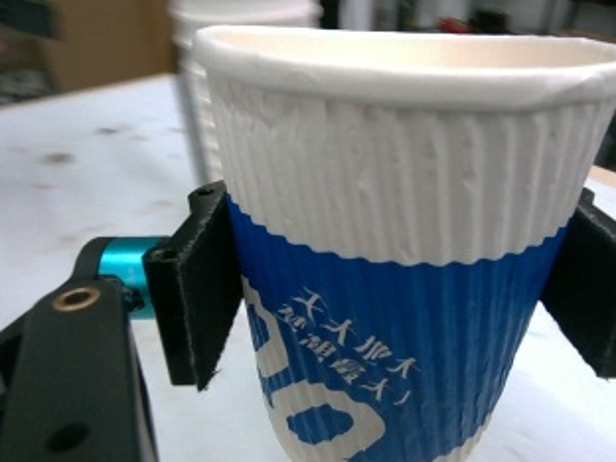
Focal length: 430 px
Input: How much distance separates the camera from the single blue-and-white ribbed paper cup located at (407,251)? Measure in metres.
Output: It's roughly 0.062 metres from the lens.
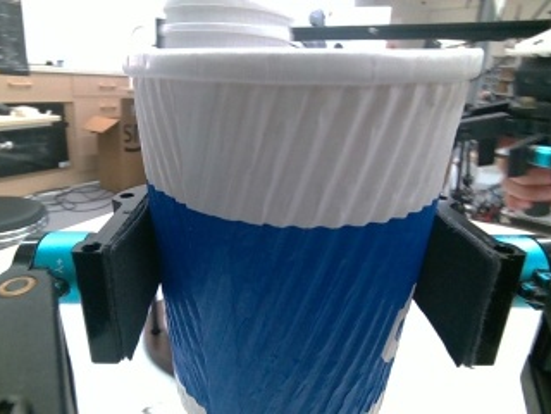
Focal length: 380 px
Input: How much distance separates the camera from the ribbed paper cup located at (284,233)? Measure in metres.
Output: It's roughly 0.062 metres from the lens.
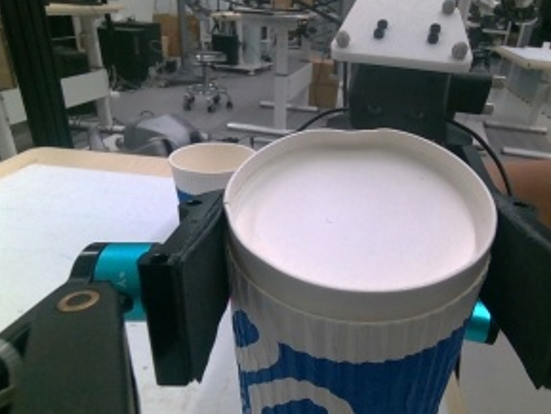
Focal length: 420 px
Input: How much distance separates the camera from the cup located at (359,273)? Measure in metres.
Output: It's roughly 0.076 metres from the lens.
